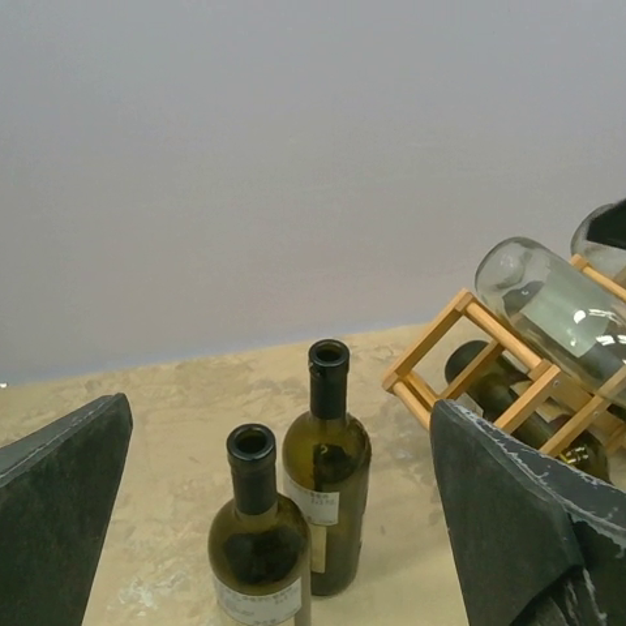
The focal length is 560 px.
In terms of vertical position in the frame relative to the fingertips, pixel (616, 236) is further up.
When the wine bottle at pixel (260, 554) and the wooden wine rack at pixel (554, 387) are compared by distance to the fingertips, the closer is the wine bottle.
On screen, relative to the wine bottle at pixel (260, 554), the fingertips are higher.
